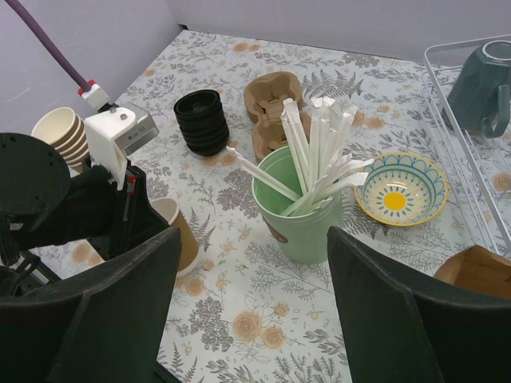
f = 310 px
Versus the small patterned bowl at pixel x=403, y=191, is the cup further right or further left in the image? left
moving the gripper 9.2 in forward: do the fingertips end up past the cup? Yes.
